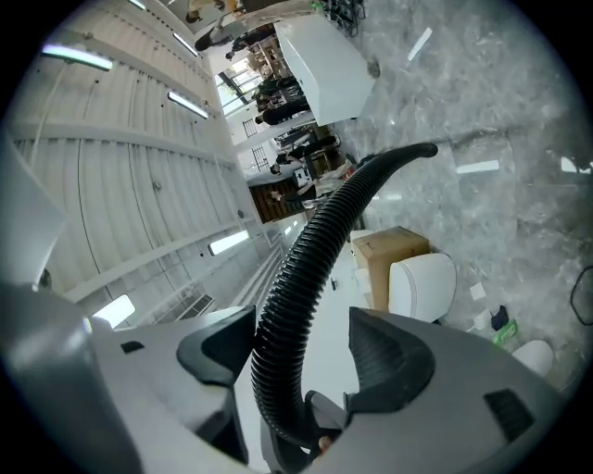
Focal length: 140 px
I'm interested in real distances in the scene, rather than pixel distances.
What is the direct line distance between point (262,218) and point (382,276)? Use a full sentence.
The estimated distance from point (382,276) to point (262,218) is 3.93 metres.
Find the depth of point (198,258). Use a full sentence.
The camera's distance to point (198,258) comes out to 1.95 metres.
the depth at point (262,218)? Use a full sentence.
The scene depth at point (262,218) is 4.45 metres.
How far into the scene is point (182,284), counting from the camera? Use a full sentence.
Measured from the camera, point (182,284) is 1.46 metres away.
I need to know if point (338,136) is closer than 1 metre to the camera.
No.
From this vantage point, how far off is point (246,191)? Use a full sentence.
The distance between the lens and point (246,191) is 3.73 metres.
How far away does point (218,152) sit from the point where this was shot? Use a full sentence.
Seen from the camera, point (218,152) lies at a depth of 3.11 metres.
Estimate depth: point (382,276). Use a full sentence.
In camera coordinates, point (382,276) has a depth of 1.20 metres.
